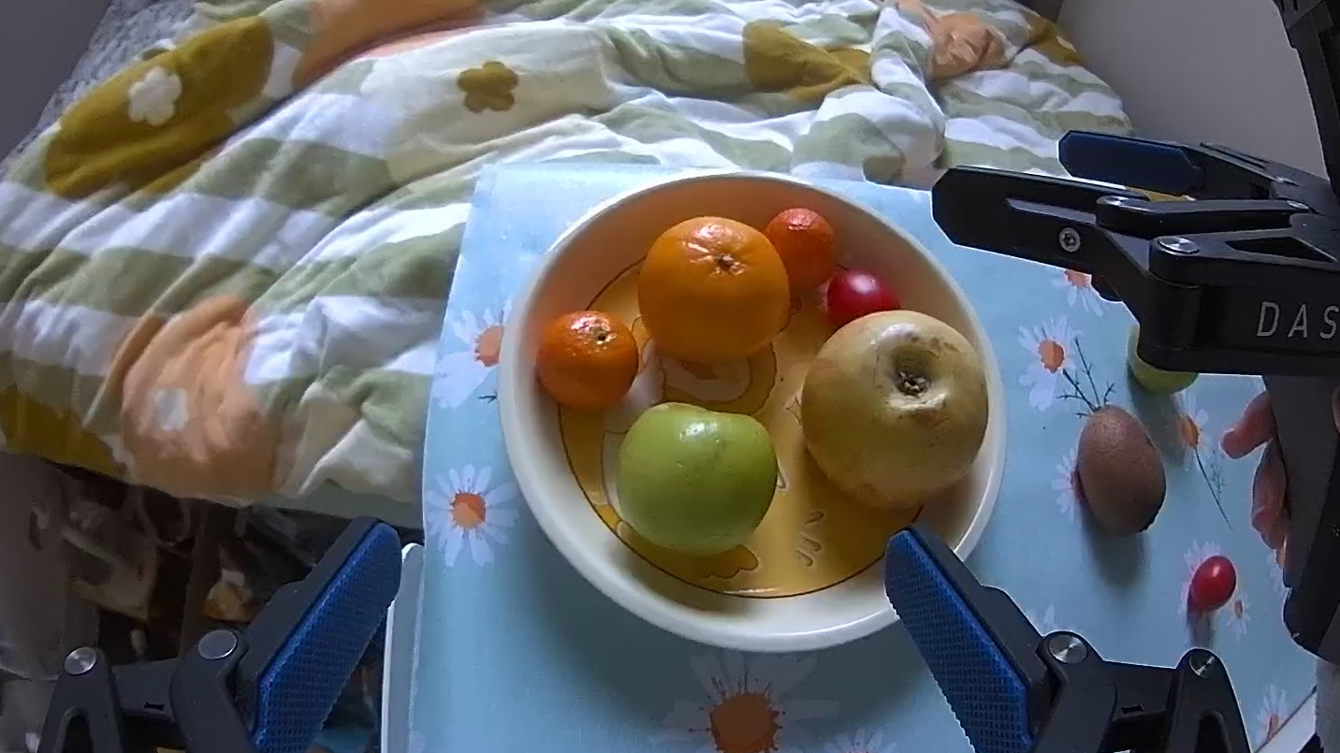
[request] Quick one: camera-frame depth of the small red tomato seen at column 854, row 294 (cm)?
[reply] 23.5 centimetres.
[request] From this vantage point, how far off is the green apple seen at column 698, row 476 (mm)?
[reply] 166 millimetres.
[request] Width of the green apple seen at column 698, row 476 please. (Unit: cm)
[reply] 4.9 centimetres.
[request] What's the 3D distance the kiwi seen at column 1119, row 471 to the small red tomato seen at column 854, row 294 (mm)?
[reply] 159 millimetres.
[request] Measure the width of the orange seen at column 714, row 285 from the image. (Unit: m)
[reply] 0.056 metres.
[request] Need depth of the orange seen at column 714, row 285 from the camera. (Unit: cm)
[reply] 20.2 centimetres.
